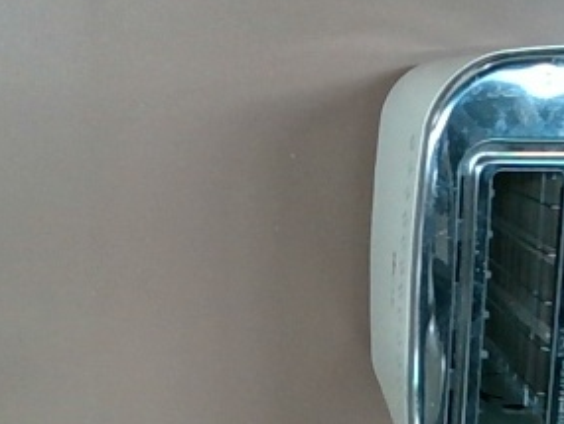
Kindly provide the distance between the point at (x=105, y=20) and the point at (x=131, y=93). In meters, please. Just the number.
0.052
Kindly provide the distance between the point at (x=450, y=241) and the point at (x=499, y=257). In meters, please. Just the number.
0.078
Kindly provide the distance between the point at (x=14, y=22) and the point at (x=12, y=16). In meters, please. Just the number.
0.004
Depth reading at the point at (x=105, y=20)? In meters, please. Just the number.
0.525
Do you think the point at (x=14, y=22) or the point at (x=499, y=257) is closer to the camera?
point at (x=499, y=257)
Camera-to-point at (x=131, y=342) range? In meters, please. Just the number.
0.563
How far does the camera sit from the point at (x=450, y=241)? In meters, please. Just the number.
0.371
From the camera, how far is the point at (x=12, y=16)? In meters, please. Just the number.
0.524
